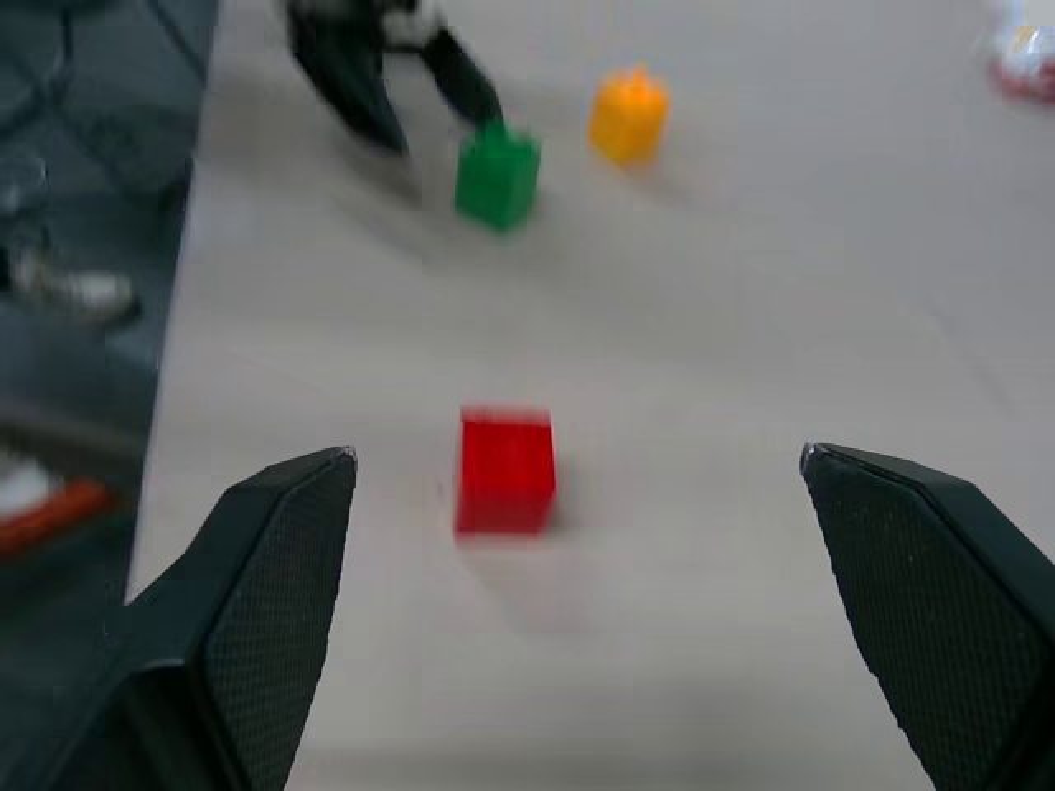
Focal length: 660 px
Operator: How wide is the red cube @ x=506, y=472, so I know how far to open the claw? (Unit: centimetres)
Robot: 3.0 centimetres
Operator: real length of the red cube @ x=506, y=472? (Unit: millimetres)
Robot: 43 millimetres
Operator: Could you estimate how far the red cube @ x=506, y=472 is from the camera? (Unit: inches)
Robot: 8.0 inches
